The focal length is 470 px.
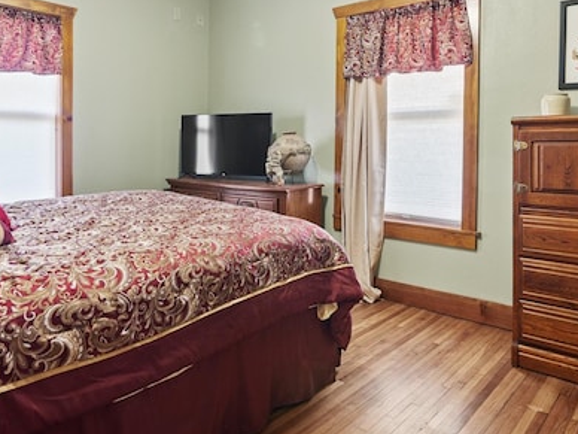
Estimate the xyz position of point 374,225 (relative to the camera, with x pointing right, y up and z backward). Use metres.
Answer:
(0.66, -0.06, -3.60)

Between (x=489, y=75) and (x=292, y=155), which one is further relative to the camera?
(x=292, y=155)

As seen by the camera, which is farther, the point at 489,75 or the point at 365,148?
the point at 365,148

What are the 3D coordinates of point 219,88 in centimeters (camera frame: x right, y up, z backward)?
(-71, 132, -474)

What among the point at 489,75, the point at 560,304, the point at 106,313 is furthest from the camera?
the point at 489,75

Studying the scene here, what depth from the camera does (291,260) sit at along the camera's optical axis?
6.53 ft

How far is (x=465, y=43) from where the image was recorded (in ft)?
9.94

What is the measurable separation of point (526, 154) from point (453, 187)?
0.94 meters

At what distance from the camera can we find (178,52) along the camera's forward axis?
4.54 metres

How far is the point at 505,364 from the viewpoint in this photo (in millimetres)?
2567

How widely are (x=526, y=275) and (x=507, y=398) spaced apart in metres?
0.62

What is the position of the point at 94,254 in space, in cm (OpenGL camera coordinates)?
(-65, -12, -160)

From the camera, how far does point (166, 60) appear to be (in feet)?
14.6

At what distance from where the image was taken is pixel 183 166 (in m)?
4.48

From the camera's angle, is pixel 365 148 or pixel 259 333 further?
pixel 365 148

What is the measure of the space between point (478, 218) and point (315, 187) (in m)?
1.27

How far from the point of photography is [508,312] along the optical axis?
302cm

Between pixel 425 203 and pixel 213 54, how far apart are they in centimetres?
271

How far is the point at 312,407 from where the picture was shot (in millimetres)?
2155

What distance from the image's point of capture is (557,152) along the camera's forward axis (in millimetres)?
2297

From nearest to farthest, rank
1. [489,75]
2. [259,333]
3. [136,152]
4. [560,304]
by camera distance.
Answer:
[259,333] → [560,304] → [489,75] → [136,152]

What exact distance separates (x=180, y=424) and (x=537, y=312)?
1828 mm

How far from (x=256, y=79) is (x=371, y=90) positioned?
131cm
